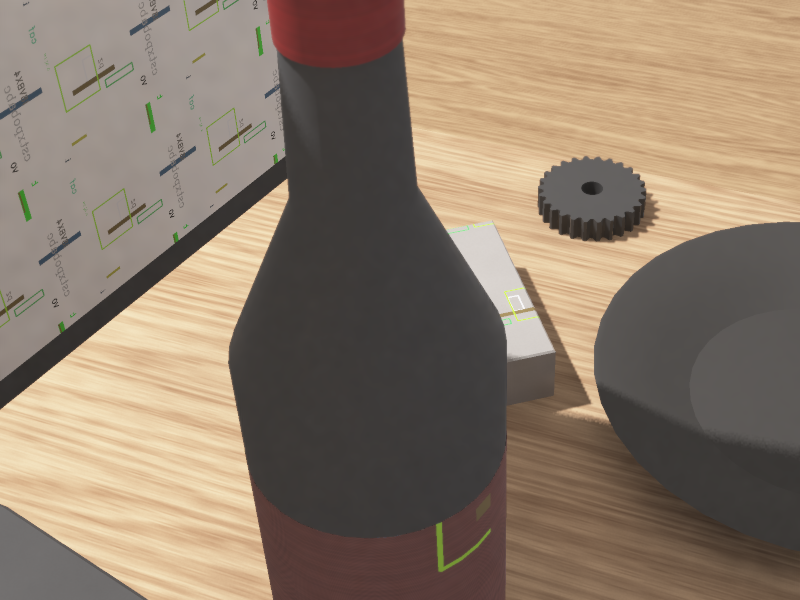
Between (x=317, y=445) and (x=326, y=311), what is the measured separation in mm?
36

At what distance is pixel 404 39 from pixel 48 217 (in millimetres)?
1916

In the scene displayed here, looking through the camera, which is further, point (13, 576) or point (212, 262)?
point (212, 262)

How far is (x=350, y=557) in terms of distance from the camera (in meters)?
0.369

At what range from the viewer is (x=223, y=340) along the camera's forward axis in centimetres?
63.9

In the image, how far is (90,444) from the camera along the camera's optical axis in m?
0.595

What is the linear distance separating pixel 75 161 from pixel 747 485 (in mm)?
300

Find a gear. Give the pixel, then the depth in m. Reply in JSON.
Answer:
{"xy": [591, 198], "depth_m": 0.685}

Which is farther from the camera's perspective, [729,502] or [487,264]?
[487,264]

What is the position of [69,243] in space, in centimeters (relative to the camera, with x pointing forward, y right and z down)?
(43.6, -10.7, -1.8)

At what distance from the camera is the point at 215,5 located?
0.451m

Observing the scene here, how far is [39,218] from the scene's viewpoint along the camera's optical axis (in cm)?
42.0

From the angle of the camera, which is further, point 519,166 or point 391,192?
point 519,166

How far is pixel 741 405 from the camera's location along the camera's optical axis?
23.13 inches

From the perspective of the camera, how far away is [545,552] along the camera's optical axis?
54.0 cm

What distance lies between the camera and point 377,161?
0.308 meters

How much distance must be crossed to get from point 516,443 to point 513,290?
0.239 ft

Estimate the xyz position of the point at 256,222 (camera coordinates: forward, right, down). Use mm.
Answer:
(704, -75, -41)
